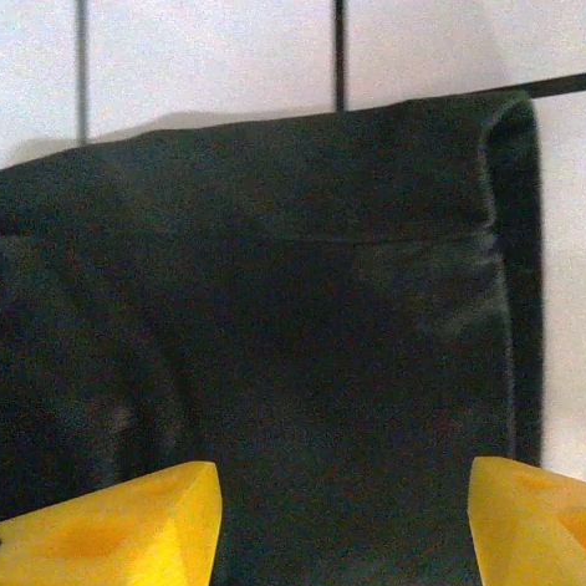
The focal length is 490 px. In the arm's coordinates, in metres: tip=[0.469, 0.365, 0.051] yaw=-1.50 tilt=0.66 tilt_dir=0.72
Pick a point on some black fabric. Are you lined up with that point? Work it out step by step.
Black fabric: pixel (296, 301)
Going straight down, the gripper lands at: (398, 446)
Error right in the picture ≈ -0.028 m
Error up in the picture ≈ 0.037 m
Picture right, in the arm's axes = (cos(yaw), sin(yaw)) = (cos(-1.50), sin(-1.50)) = (0.071, -0.997)
Picture up, in the arm's axes = (-sin(yaw), cos(yaw)) = (0.997, 0.071)
Move = error right · picture right + error up · picture up = -0.028 · (0.071, -0.997) + 0.037 · (0.997, 0.071) = (0.035, 0.031) m
Target = tip + move = (0.469, 0.365) + (0.035, 0.031) = (0.504, 0.396) m
Distance to move = √(0.035² + 0.031²) = 0.047 m
Lined up (within 0.02 m)? 0.047 ≥ 0.02, so no
